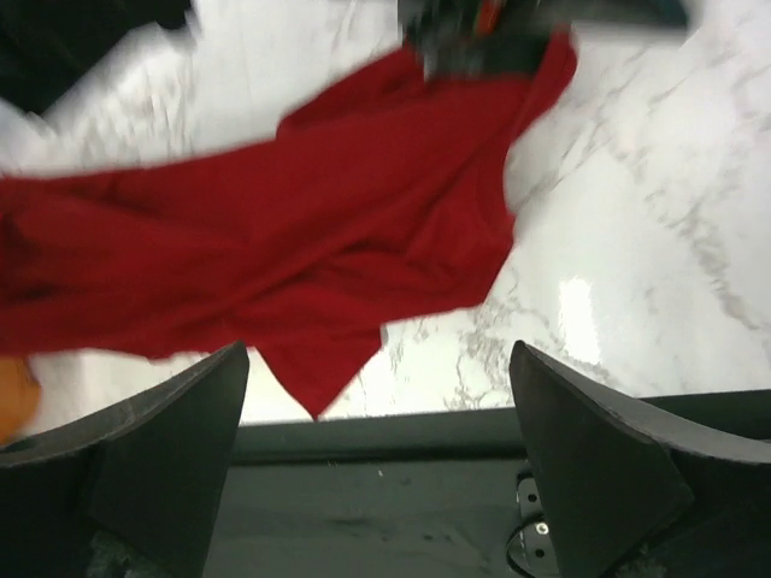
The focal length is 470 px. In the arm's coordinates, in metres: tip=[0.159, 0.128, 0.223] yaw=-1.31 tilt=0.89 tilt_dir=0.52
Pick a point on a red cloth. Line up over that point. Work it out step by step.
Red cloth: pixel (328, 231)
Going straight down, the gripper lands at: (467, 312)
Error right in the image ≈ -0.105 m
Error up in the image ≈ 0.063 m
Image right, in the arm's axes = (cos(yaw), sin(yaw)) = (cos(-1.31), sin(-1.31)) = (0.258, -0.966)
Image up, in the arm's axes = (-sin(yaw), cos(yaw)) = (0.966, 0.258)
Move = error right · image right + error up · image up = -0.105 · (0.258, -0.966) + 0.063 · (0.966, 0.258) = (0.034, 0.118) m
New position = tip + move = (0.159, 0.128) + (0.034, 0.118) = (0.193, 0.246) m
Length of the move = √(0.034² + 0.118²) = 0.123 m
Lined up already (within 0.02 m)? 0.123 ≥ 0.02, so no
